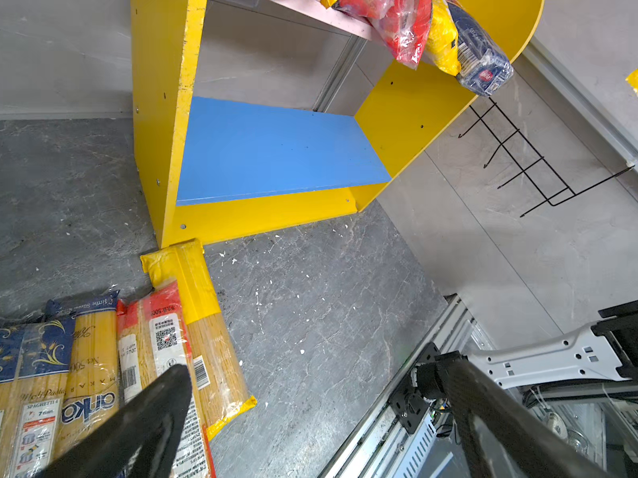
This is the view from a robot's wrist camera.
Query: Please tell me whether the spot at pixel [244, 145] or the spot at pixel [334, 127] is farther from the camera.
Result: spot at pixel [334, 127]
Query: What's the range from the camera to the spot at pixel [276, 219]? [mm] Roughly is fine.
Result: 598
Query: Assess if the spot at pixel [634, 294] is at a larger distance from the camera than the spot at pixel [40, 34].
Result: yes
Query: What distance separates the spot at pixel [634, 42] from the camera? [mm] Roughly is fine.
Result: 442
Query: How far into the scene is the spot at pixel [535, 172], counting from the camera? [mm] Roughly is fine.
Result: 583
